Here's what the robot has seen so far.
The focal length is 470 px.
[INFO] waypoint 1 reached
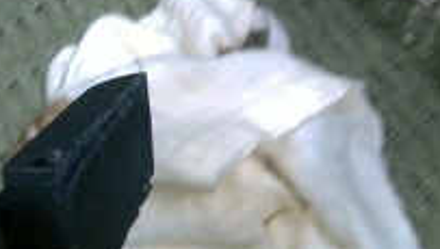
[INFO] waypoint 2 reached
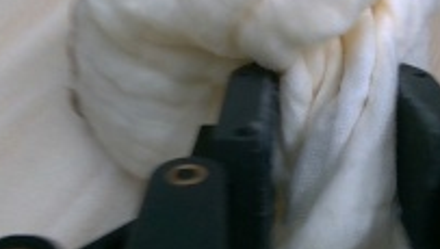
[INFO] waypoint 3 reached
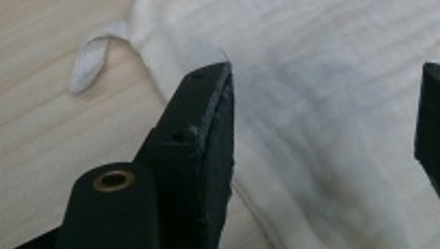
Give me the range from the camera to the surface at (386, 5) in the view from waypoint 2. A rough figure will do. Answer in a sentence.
Measured from the camera, the surface at (386, 5) in the view from waypoint 2 is 0.09 m away.
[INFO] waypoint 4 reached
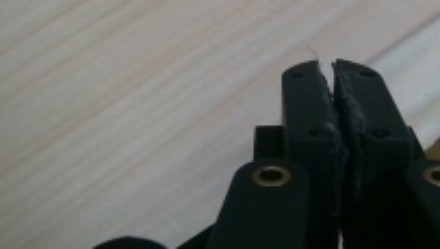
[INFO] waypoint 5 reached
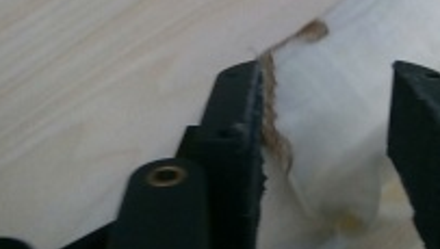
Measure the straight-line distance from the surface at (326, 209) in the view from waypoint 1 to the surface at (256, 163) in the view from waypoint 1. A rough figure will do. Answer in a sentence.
The straight-line distance between the surface at (326, 209) in the view from waypoint 1 and the surface at (256, 163) in the view from waypoint 1 is 0.03 m.
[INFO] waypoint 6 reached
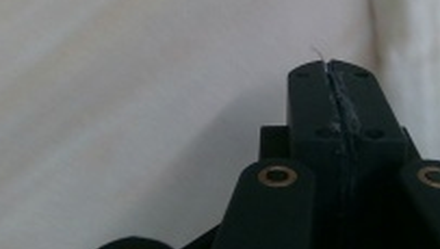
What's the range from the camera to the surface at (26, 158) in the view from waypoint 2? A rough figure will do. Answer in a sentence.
The camera sees the surface at (26, 158) in the view from waypoint 2 at a depth of 0.15 m.
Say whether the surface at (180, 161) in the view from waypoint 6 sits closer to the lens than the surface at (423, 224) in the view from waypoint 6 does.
Nope
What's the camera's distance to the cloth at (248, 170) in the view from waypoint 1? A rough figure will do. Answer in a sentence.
The depth of the cloth at (248, 170) in the view from waypoint 1 is 0.17 m.
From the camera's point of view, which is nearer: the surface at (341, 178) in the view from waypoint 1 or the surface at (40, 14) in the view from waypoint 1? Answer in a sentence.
Depth-wise, of the surface at (341, 178) in the view from waypoint 1 and the surface at (40, 14) in the view from waypoint 1, the nearer is the surface at (341, 178) in the view from waypoint 1.
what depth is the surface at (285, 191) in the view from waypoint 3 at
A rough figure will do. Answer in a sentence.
Looking through the camera, the surface at (285, 191) in the view from waypoint 3 is about 0.15 m away.
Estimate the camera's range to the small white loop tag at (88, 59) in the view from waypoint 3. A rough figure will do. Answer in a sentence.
The small white loop tag at (88, 59) in the view from waypoint 3 appears at a camera distance of 0.18 m.
